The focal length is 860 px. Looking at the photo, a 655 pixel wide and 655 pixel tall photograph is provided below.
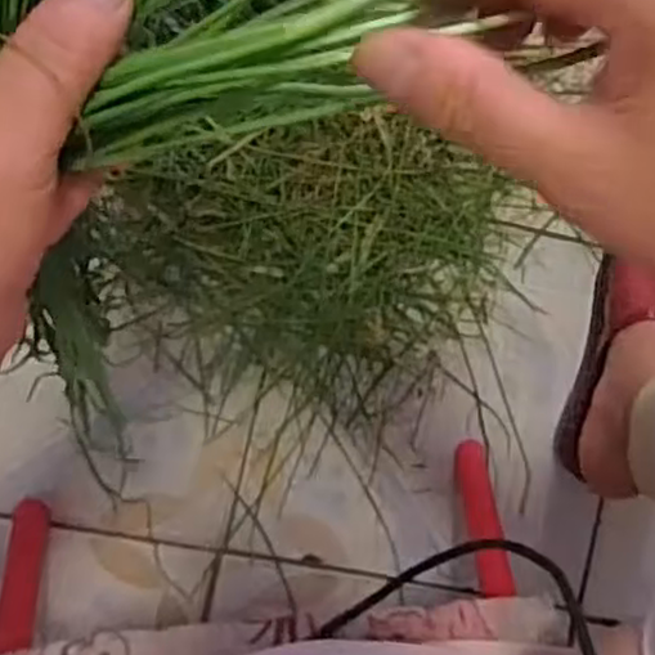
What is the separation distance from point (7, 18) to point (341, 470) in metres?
0.57

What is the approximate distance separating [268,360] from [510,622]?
28.2 cm

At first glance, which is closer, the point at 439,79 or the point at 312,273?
the point at 439,79

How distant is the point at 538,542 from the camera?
73.9 centimetres

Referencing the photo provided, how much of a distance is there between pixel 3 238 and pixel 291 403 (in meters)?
0.52

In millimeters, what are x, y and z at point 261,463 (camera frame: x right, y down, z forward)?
(-50, 100, 723)

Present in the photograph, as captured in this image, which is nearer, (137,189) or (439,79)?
(439,79)

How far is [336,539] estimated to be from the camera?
2.412ft

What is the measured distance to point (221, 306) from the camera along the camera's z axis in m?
0.69

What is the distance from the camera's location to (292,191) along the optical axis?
0.64 meters

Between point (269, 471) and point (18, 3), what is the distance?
0.56 m

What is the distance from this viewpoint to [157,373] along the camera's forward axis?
702 millimetres

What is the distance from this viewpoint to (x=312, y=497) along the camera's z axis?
0.73 m

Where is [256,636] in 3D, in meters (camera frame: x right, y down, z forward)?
(-0.035, 0.153, 0.497)

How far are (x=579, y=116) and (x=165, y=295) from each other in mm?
550

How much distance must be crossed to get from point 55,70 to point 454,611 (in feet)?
1.27

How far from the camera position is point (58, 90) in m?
0.20

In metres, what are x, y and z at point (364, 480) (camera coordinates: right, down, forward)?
(0.032, 0.114, 0.728)

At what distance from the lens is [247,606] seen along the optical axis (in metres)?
0.74

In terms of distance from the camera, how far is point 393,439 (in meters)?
0.72
